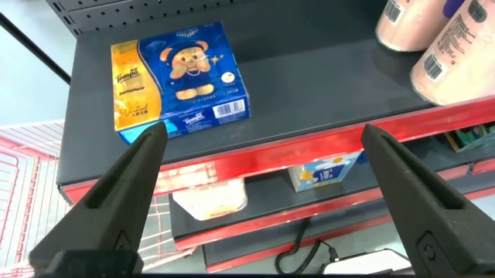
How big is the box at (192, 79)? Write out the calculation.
Real size ≈ 15.3 cm
Edges: (114, 97), (237, 70)
Size in the image = √((237 − 114)² + (97 − 70)²) = 126 px
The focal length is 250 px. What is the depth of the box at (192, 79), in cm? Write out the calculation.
Distance from the camera = focal length × real size / size in the image = 250 × 15.3 / 126 = 30.4 cm
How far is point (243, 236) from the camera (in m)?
1.05
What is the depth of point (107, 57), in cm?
40.4
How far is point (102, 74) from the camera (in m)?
0.39
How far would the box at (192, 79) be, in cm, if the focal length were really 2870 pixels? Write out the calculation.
Distance from the camera = focal length × real size / size in the image = 2870 × 15.3 / 126 = 348.5 cm
